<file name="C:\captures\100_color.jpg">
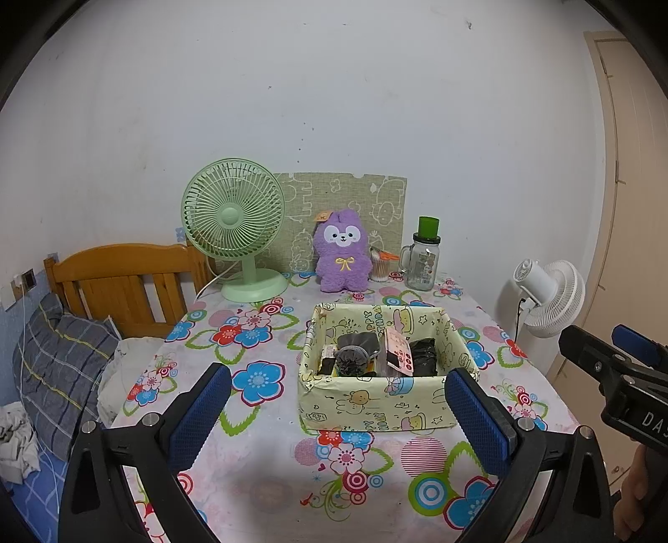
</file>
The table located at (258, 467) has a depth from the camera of 23.4 cm.
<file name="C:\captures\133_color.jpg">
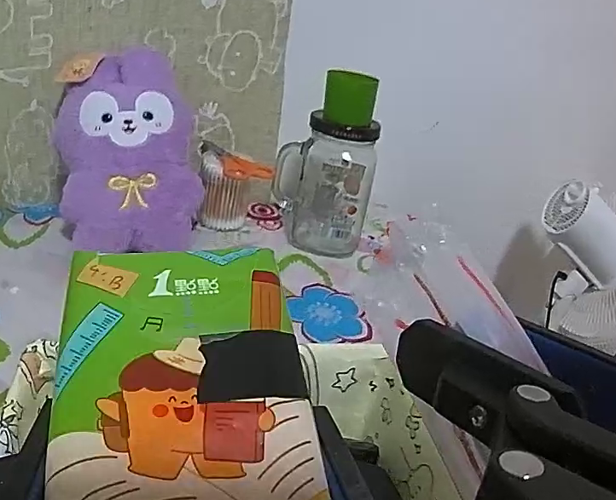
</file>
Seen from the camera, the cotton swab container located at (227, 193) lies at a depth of 55.6 cm.
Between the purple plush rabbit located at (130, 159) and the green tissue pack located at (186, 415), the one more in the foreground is the green tissue pack.
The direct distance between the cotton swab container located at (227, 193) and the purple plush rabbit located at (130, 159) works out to 12.4 cm.
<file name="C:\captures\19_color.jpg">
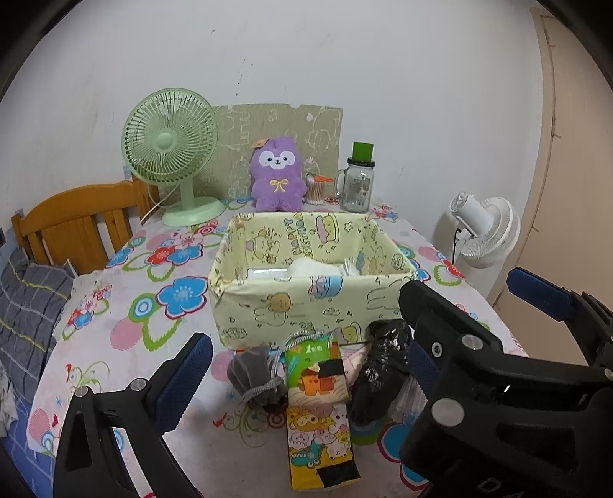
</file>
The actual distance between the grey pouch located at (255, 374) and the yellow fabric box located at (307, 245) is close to 20.7 cm.
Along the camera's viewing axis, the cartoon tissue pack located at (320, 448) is 14.2 cm out.
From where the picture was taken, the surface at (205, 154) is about 42.6 cm away.
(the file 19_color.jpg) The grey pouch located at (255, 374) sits 17.9 cm from the camera.
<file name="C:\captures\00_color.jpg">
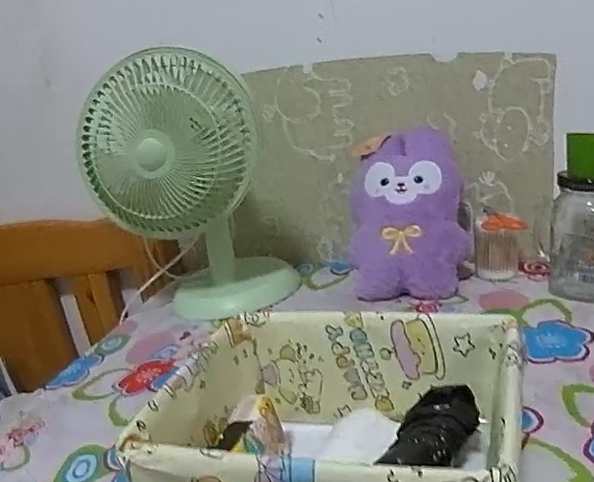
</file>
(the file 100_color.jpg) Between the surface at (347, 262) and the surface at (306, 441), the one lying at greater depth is the surface at (347, 262).
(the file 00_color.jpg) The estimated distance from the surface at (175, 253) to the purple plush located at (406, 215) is 40.7 cm.
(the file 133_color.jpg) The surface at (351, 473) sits 9.3 cm from the camera.
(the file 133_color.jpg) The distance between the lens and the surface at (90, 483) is 7.9 cm.
